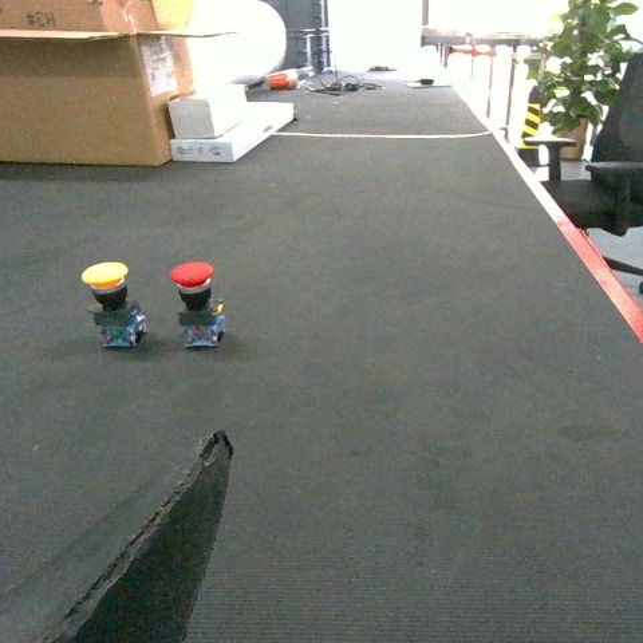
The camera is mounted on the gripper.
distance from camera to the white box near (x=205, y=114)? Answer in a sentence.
The z-distance from the camera to the white box near (x=205, y=114) is 44.0 in.

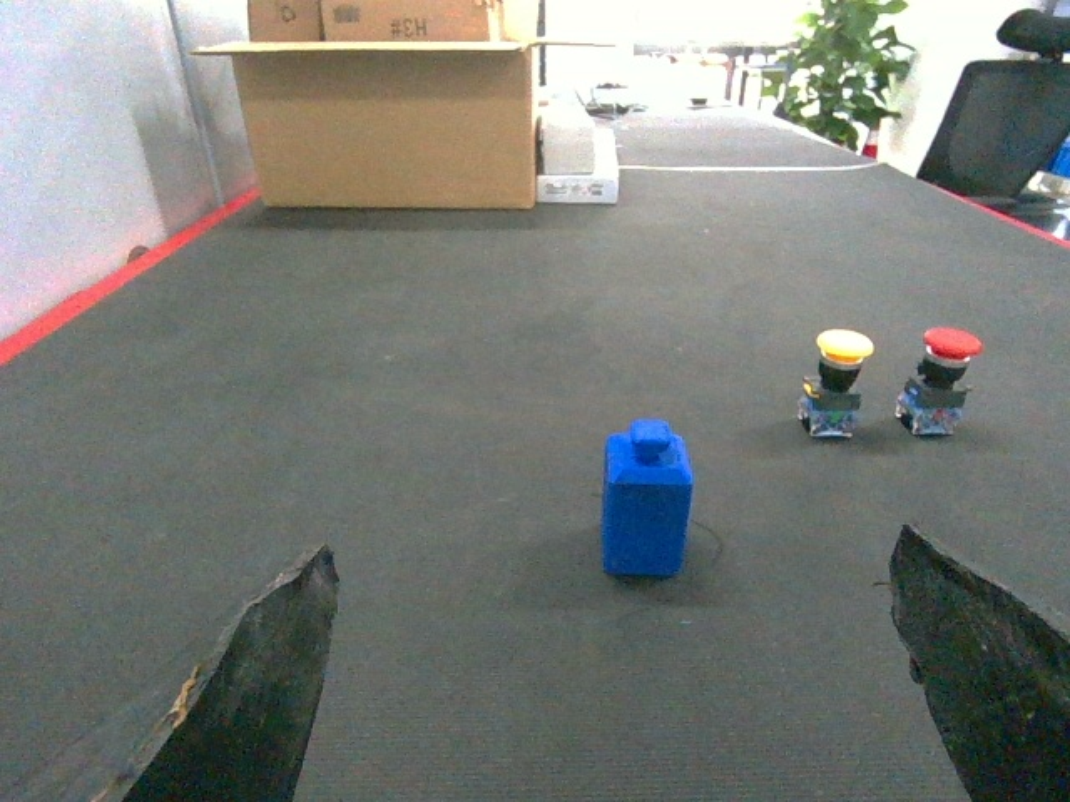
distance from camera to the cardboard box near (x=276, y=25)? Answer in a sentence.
The z-distance from the camera to the cardboard box near (x=276, y=25) is 40.3 in.

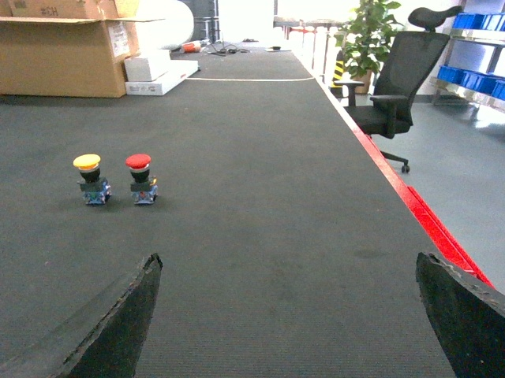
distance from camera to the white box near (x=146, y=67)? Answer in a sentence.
The z-distance from the camera to the white box near (x=146, y=67) is 44.1 in.

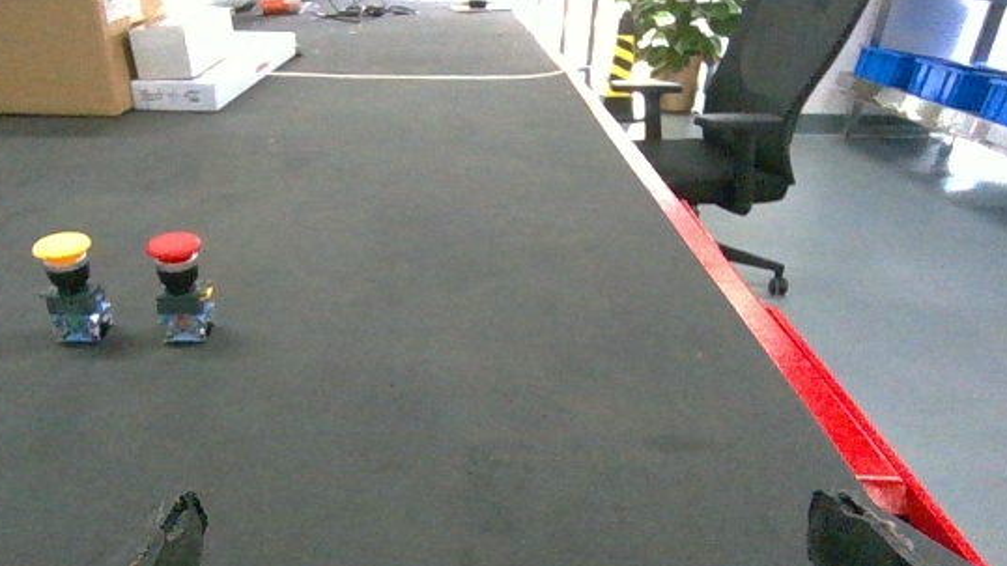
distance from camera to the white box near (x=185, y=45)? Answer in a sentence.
The z-distance from the camera to the white box near (x=185, y=45) is 45.6 in.

